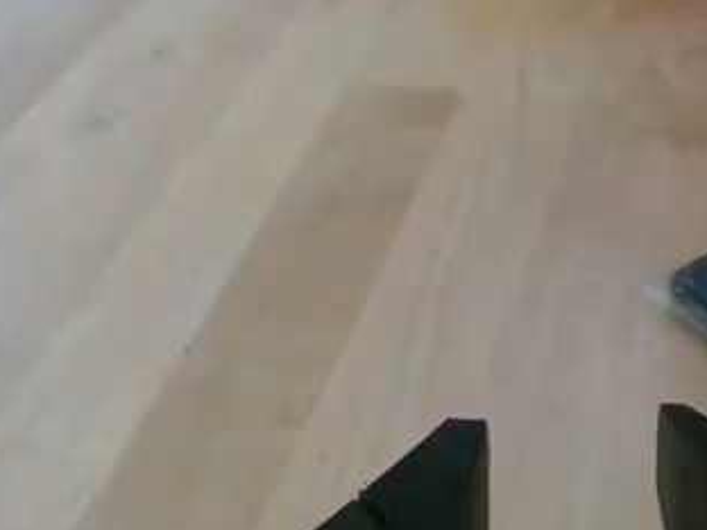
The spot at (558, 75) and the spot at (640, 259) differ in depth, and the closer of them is the spot at (640, 259).
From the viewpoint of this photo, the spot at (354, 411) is 20 cm away.
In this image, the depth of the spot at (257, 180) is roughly 28 cm.
